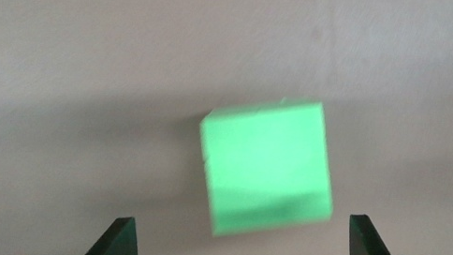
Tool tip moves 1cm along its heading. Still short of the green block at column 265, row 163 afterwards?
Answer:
Yes.
